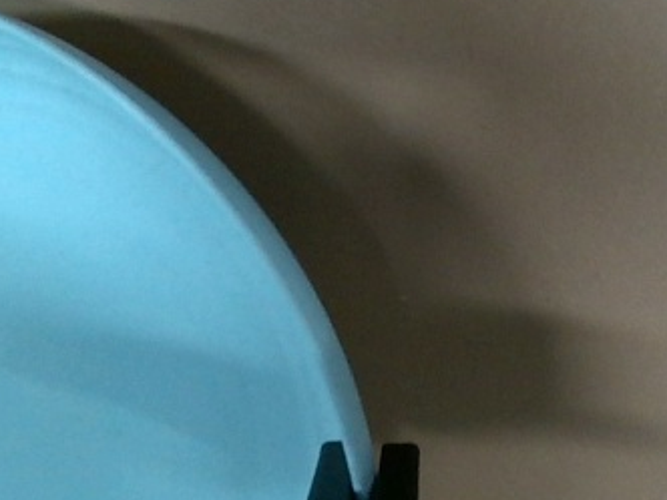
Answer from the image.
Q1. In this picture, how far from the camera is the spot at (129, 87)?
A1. 15.8 cm or so.

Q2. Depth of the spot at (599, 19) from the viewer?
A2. 14.0 cm from the camera.

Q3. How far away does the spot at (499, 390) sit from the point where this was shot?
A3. It's about 18.2 cm away.

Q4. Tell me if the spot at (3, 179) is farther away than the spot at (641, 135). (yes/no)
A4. Yes

